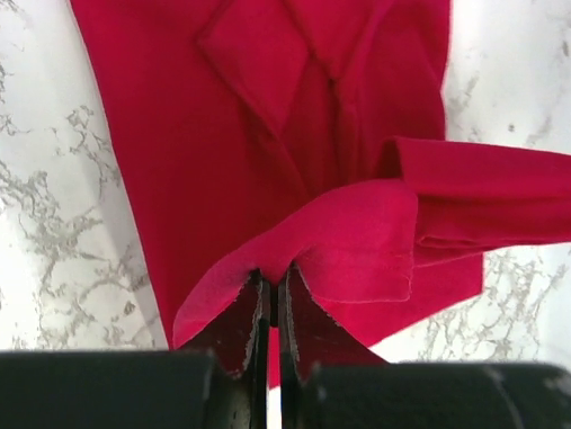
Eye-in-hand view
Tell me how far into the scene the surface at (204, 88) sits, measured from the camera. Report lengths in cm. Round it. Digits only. 22
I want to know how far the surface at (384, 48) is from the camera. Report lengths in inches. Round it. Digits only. 10
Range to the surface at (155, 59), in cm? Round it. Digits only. 21
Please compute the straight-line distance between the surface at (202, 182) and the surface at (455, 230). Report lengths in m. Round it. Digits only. 0.13
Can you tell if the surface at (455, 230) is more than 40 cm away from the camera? nope
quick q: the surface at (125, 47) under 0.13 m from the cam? nope
